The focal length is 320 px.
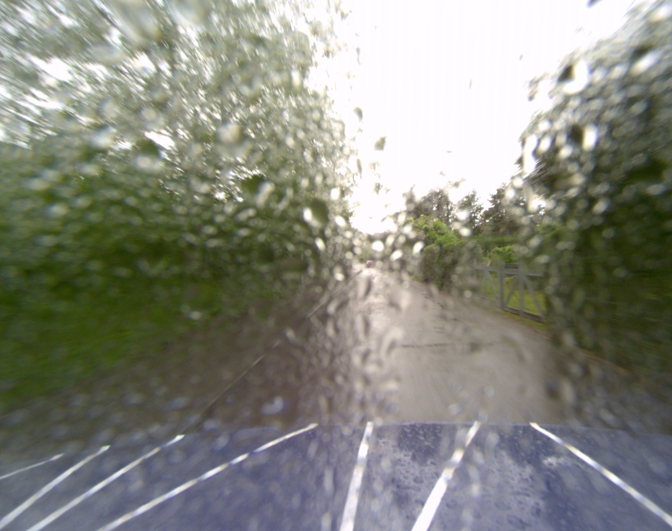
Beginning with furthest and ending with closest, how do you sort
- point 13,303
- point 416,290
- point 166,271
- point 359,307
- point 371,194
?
point 416,290, point 359,307, point 371,194, point 166,271, point 13,303

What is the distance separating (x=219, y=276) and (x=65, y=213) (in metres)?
5.55

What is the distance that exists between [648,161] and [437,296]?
967cm

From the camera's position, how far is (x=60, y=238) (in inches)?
224

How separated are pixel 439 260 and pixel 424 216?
50.0 ft

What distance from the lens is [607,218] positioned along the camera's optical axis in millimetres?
3964

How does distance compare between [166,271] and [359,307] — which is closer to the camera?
[166,271]

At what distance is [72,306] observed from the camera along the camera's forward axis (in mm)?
5040

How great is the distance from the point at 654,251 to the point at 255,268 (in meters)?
10.9

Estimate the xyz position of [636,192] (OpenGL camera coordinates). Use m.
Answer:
(3.24, 0.79, -3.05)

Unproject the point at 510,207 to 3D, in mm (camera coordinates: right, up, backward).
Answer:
(21745, 7221, -36825)

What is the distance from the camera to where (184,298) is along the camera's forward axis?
7.53 metres

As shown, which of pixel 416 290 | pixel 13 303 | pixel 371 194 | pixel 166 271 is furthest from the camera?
pixel 416 290

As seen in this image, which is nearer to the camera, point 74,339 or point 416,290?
point 74,339

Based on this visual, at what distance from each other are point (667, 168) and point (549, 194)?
86.4 inches

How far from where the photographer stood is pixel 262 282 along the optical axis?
39.5ft

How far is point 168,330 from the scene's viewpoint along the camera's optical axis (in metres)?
6.12

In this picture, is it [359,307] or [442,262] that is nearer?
[359,307]

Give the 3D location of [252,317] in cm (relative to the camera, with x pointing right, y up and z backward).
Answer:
(-218, -140, -894)

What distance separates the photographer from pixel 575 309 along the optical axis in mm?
4825

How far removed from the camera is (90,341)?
4.79m

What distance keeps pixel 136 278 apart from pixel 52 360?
266 centimetres

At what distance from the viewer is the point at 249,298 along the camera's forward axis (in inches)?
385
